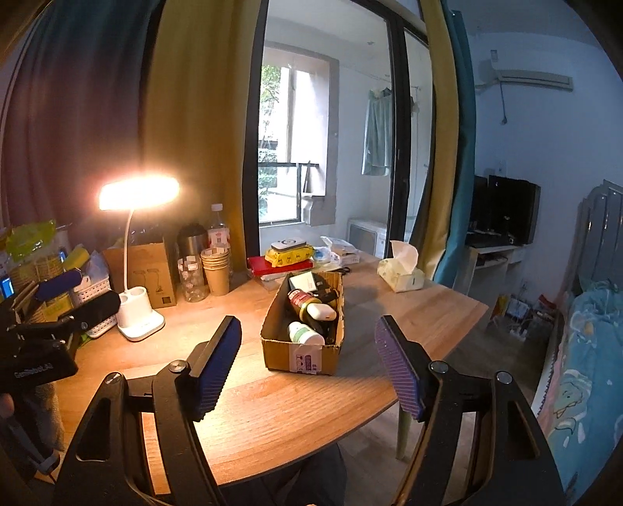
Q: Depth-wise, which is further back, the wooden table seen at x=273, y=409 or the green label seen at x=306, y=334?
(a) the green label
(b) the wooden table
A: (a)
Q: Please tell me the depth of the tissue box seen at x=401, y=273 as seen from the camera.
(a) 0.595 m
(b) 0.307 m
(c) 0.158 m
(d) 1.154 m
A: (a)
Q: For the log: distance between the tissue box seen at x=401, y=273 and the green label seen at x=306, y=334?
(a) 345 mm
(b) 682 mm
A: (a)
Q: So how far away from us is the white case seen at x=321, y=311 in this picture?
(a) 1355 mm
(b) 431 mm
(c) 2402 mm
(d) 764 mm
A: (b)
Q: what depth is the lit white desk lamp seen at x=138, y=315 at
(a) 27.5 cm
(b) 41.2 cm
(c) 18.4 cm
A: (b)
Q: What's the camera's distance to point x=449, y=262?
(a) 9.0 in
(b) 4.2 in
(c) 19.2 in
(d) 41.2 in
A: (d)
